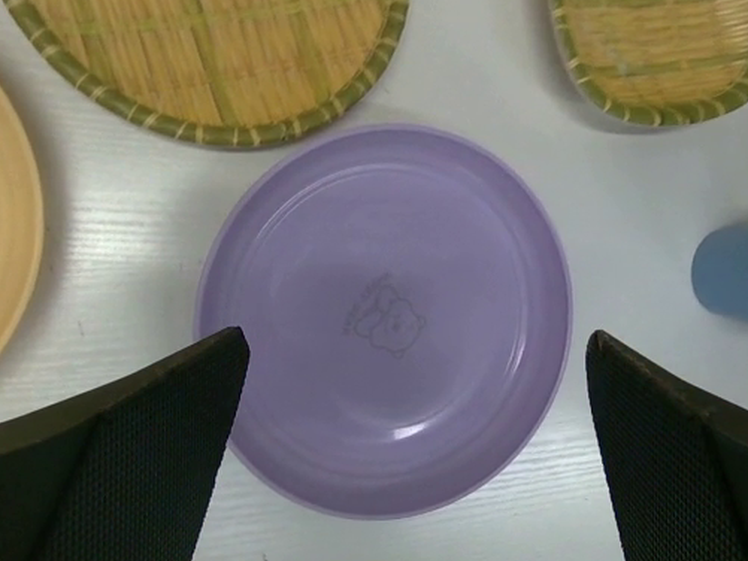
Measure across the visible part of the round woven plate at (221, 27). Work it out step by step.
Actual span: about 16.0 cm
Edges: (23, 28), (402, 28)
Span in the image = 402 - 23 = 379 px
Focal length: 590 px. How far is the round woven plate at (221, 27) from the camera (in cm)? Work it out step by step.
Depth = focal length * actual span / span in the image = 590 * 16.0 / 379 = 24.9 cm
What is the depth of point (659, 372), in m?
0.11
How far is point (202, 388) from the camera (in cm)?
12.0
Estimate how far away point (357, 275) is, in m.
0.31
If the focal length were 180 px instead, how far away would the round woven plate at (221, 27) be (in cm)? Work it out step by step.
Depth = focal length * actual span / span in the image = 180 * 16.0 / 379 = 7.6 cm
